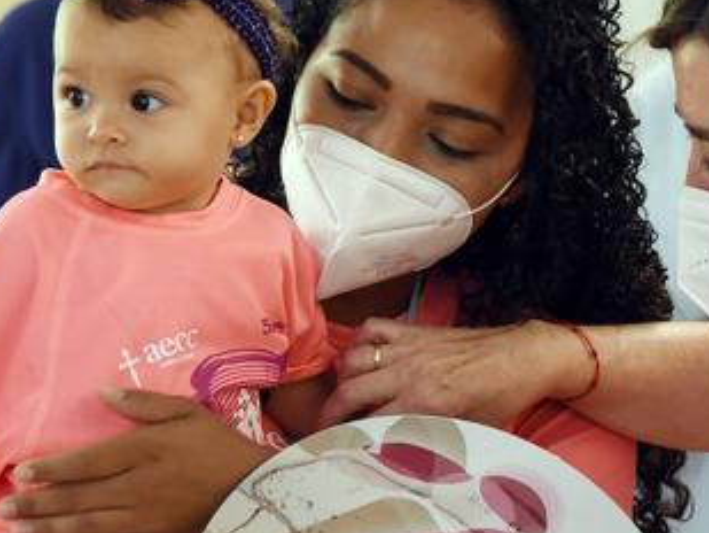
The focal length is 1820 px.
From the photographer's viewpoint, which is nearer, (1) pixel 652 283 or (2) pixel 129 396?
(2) pixel 129 396

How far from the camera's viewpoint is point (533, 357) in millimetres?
1490

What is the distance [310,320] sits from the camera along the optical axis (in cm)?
152

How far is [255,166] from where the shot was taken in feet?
5.73

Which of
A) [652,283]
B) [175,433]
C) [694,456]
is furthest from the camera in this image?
[694,456]

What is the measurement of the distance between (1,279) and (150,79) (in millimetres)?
192

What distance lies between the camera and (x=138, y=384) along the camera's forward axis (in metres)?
1.41

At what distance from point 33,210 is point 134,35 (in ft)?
0.51

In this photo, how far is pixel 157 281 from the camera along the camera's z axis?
142 cm

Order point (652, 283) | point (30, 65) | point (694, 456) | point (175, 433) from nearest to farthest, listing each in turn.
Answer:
point (175, 433)
point (652, 283)
point (694, 456)
point (30, 65)

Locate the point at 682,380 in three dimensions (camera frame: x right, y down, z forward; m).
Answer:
(0.29, 0.10, 1.59)

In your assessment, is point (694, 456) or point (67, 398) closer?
point (67, 398)

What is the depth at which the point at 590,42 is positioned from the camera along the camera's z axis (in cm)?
158

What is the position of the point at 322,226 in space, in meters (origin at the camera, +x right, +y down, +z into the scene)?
(-0.03, -0.03, 1.54)

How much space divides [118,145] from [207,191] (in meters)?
0.10

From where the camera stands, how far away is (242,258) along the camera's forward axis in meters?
1.46

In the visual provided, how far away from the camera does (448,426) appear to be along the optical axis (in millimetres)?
1336

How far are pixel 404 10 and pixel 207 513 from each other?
0.46 metres

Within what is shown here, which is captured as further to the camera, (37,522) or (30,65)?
(30,65)

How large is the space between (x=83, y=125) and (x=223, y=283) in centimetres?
16

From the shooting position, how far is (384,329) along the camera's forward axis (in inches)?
59.8

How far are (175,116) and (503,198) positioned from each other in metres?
0.34

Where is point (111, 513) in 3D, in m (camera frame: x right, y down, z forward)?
(-0.18, 0.19, 1.38)
